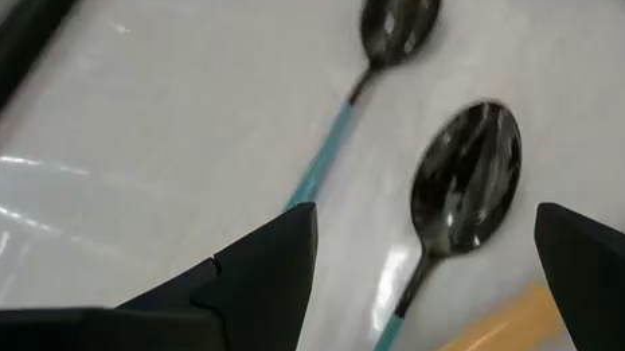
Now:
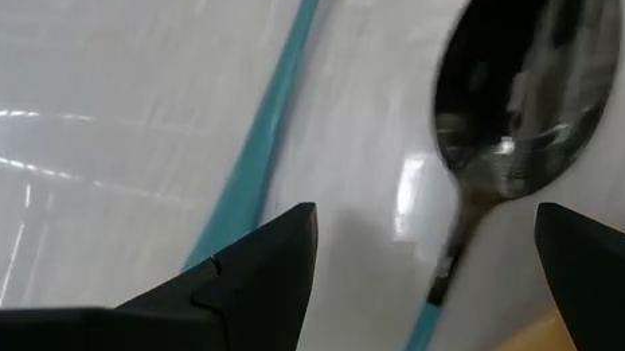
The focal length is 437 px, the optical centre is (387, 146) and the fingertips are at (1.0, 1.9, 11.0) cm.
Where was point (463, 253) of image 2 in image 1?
[419, 287]
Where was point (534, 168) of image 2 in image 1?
[467, 237]
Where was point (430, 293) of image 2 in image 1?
[396, 309]
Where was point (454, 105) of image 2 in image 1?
[424, 194]
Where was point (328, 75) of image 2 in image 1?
[346, 167]
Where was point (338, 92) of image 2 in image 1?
[351, 178]
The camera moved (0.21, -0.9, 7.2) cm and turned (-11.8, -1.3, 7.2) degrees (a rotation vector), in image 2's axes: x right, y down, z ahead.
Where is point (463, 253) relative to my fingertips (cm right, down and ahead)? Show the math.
In image 1: (419, 287)
Lens distortion: small
With the camera's turn undone = (419, 287) rotated by (11.8, 1.3, -7.2) degrees = (439, 188)
Disparity in y = 188 - 253 = -65 px
Pixels from centre = 188 - 146 = 42 px
Depth = (focal length * move down - pixels from centre * move ahead) / disparity = (437 * (-0.9) - 42 * 7.2) / (-65) = (-393.3 - 302.4) / (-65) = -695.7 / (-65) = 10.7 cm
Right of the camera = (x - centre x) * depth / focal length = (463 - 387) * 10.7 / 437 = 1.9 cm
Down from the camera = (y - centre y) * depth / focal length = (253 - 146) * 10.7 / 437 = 2.6 cm
Offset = (right, down, depth) - fingertips = (1.9, 2.6, 10.7) - (1.0, 1.9, 11.0) = (0.9, 0.7, -0.3) cm
Between the fingers? yes
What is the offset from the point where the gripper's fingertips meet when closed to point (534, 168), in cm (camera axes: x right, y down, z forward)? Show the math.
In image 1: (467, 237)
Lens distortion: small
With the camera's turn undone = (467, 237) rotated by (11.8, 1.3, -7.2) degrees = (481, 135)
Disparity in x = 481 - 534 = -53 px
Pixels from centre = 481 - 387 = 94 px
Depth = (focal length * move right - pixels from centre * move ahead) / disparity = (437 * 0.21 - 94 * 7.2) / (-53) = (91.77 - 676.8) / (-53) = -585.03 / (-53) = 11.0 cm
Right of the camera = (x - centre x) * depth / focal length = (534 - 387) * 11.0 / 437 = 3.7 cm
Down from the camera = (y - centre y) * depth / focal length = (168 - 146) * 11.0 / 437 = 0.6 cm
Offset = (right, down, depth) - fingertips = (3.7, 0.6, 11.0) - (1.0, 1.9, 11.0) = (2.7, -1.3, 0.0) cm
Between the fingers? maybe
